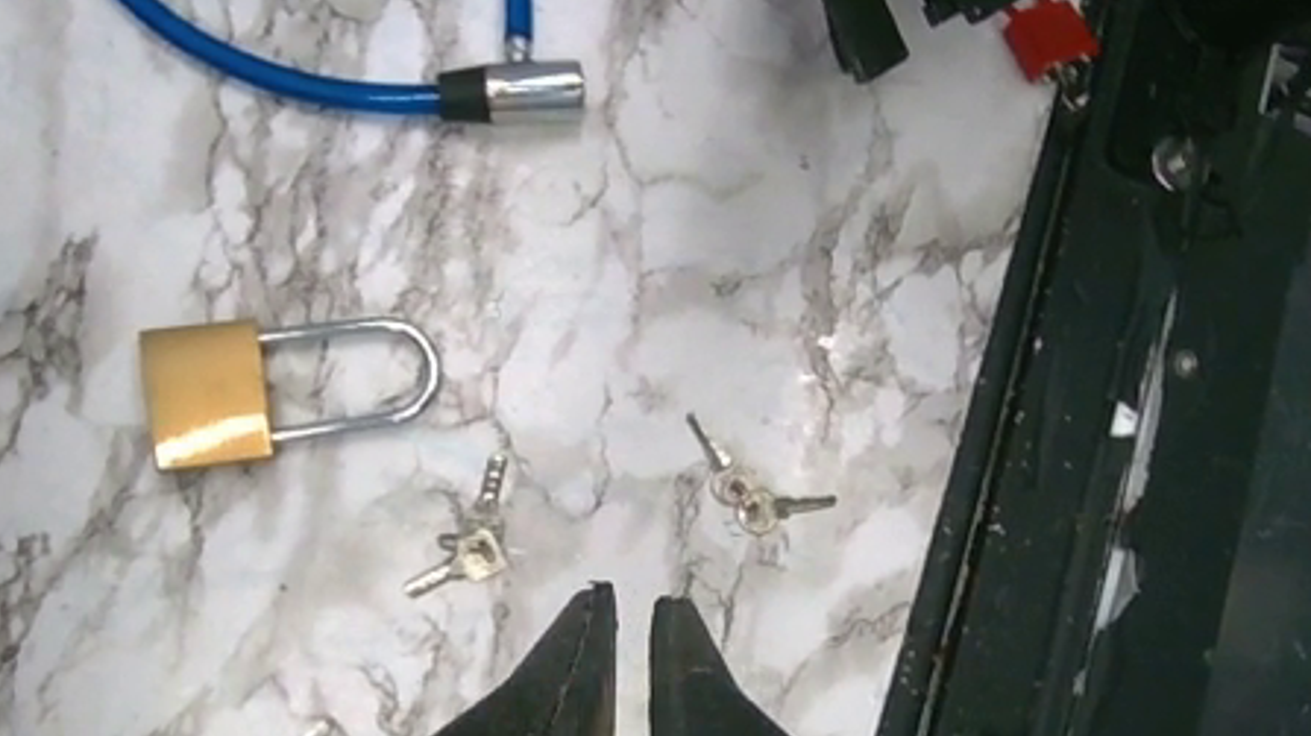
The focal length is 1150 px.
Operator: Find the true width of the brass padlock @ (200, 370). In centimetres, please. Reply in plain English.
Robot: The span of the brass padlock @ (200, 370) from edge to edge is 4.8 cm.
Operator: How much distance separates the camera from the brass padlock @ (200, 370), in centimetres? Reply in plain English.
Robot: The brass padlock @ (200, 370) appears at a camera distance of 45.2 cm.
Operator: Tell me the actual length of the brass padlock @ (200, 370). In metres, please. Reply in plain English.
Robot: Judging from the image, the brass padlock @ (200, 370) is about 0.113 m long.
